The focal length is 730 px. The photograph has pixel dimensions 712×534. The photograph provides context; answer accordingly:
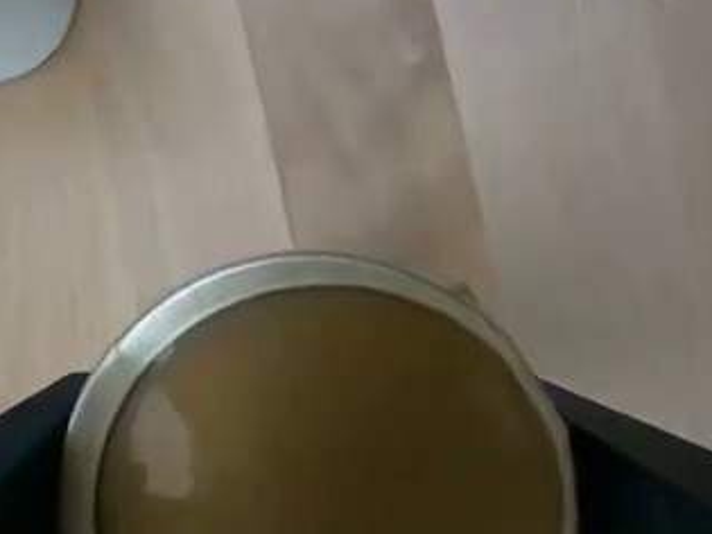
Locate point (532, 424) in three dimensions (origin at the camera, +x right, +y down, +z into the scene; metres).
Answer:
(0.019, 0.017, 0.084)

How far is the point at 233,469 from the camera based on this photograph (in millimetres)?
80

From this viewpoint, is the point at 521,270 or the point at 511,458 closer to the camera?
the point at 511,458

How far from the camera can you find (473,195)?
18.7cm

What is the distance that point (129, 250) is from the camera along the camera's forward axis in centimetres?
19.5

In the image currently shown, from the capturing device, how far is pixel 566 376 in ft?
0.614

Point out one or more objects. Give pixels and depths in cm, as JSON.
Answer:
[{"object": "round tan-topped spice jar", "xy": [317, 471], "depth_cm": 8.1}]

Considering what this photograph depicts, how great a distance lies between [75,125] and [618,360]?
15.2cm

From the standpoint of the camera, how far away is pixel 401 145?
18.8 cm

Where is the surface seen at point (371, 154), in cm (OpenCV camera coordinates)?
(0.3, -2.8, 18.9)

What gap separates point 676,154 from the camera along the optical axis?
18.3 centimetres

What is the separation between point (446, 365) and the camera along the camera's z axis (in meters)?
0.083

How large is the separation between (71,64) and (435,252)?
11.1 cm

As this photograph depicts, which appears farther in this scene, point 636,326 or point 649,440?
point 636,326

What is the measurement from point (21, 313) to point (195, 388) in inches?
5.61

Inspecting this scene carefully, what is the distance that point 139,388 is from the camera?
79 mm

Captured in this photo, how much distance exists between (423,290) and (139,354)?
33 millimetres

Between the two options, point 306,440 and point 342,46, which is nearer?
point 306,440
